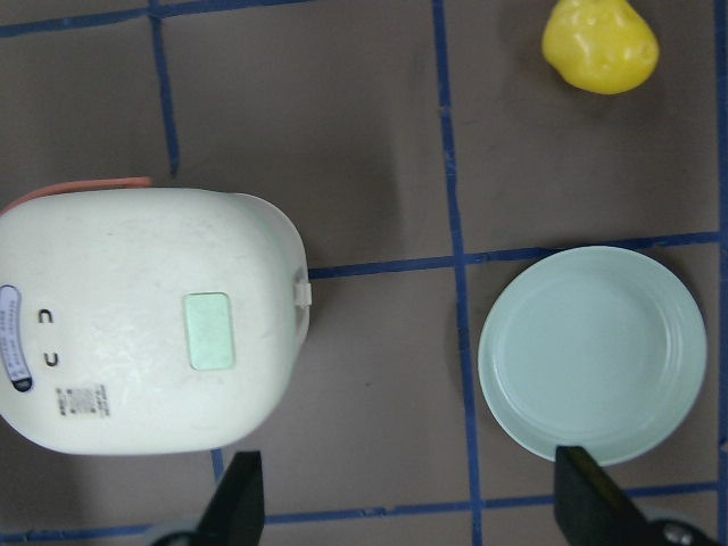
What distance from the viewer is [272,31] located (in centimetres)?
45.1

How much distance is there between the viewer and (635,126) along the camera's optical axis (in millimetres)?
455

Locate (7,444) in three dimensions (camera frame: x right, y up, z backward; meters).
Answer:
(-0.361, -0.174, -0.518)

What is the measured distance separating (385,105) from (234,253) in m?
0.23

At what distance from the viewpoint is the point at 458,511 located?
513mm

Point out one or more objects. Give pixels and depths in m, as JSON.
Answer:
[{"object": "cooker", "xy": [149, 320], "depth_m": 0.300}]

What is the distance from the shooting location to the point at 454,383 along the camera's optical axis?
495 millimetres

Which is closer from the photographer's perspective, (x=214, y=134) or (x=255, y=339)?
(x=255, y=339)

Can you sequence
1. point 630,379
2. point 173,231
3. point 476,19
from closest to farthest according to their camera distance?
point 173,231, point 476,19, point 630,379

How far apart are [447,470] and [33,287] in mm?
385

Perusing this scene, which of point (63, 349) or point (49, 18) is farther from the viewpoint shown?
point (49, 18)

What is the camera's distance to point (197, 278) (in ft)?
0.97

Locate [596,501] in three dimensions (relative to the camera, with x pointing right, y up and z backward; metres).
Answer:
(0.055, -0.057, -0.128)

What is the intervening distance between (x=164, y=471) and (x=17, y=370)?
9.99 inches

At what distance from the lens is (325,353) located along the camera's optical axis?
49.3 centimetres

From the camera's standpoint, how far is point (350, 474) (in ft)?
1.68

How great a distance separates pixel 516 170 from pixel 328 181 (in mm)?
167

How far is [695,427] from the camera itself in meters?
0.49
